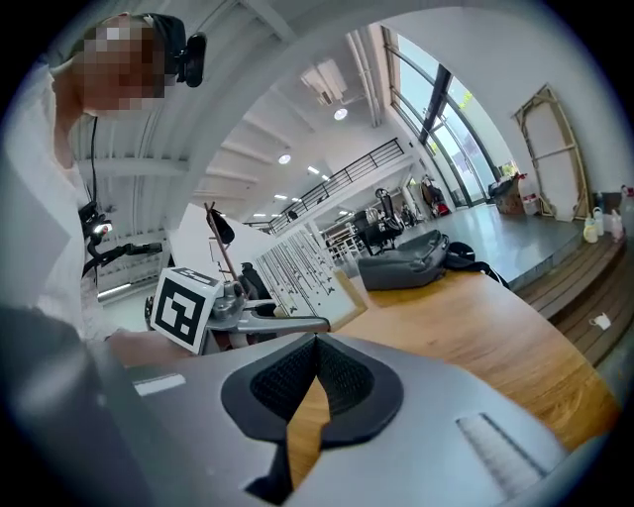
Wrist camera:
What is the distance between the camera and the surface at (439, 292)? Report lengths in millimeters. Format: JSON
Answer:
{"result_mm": 328}
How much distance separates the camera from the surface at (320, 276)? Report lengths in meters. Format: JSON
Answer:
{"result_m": 0.186}
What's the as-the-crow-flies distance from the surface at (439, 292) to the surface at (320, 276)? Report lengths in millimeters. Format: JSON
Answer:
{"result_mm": 355}
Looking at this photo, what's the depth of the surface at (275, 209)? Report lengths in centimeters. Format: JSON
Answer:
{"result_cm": 702.8}
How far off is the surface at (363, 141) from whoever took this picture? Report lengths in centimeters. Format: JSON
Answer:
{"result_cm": 509.8}
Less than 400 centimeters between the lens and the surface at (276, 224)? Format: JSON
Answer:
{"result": false}
